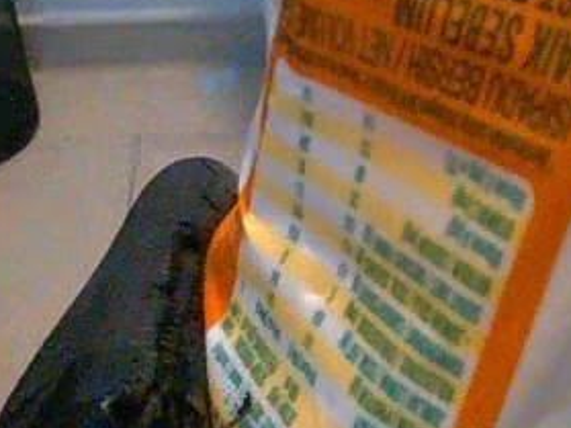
Operator: Where along the depth axis is the surface at (371, 259), counting from the camera? Use cm. Leave out the unit.
Robot: 5.9
Operator: How far does the surface at (119, 279) sit from the orange bottle near (500, 91)? Use cm. Leave out the unit.
Robot: 3.5
Operator: Where along the depth axis is the surface at (271, 89), counting from the camera? Use cm. Leave out the unit.
Robot: 6.2
Operator: Depth estimate for the orange bottle near (500, 91), please. Use cm. Leave out the unit.
Robot: 5.5
Operator: What's the depth to the surface at (179, 353)? Use cm. Leave out the unit.
Robot: 6.5
Operator: Report the depth value at the surface at (119, 279). Use cm. Leave out the unit.
Robot: 7.0
